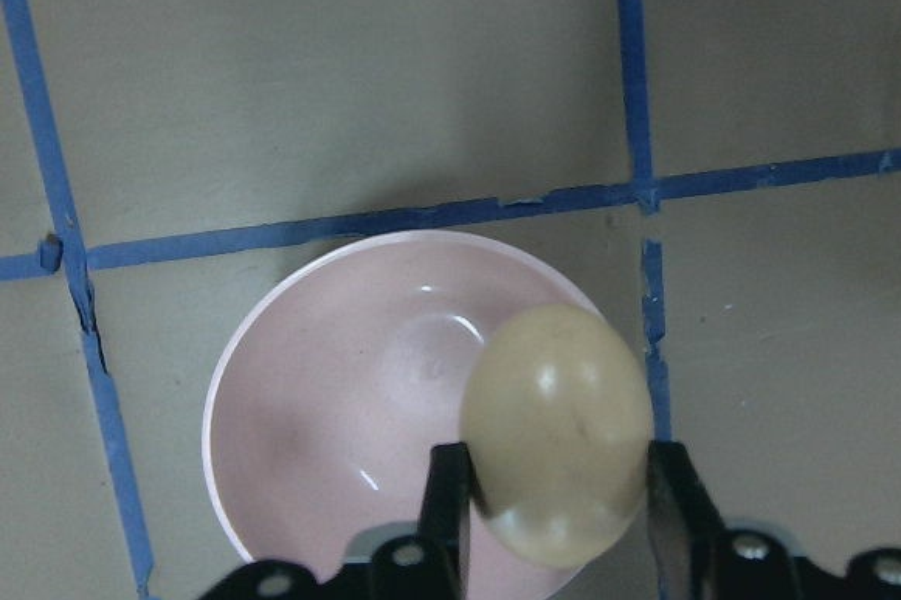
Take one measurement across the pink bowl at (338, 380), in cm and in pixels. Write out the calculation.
True size ≈ 14.6 cm
Edge pixels: (228, 535), (485, 239)
Size in pixels = √((485 - 228)² + (535 - 239)²) = 392 px
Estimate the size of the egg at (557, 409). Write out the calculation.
True size ≈ 5.2 cm
Edge pixels: (537, 562), (572, 307)
Size in pixels = √((572 - 537)² + (562 - 307)²) = 257 px
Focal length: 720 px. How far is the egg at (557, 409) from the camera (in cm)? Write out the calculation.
Distance from the camera = focal length · true size / size in pixels = 720 · 5.2 / 257 = 14.6 cm
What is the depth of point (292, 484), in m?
0.302
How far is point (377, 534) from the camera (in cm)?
16.6
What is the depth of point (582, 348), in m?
0.145
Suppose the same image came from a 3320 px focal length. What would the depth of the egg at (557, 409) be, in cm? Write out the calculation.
Distance from the camera = focal length · true size / size in pixels = 3320 · 5.2 / 257 = 67.2 cm
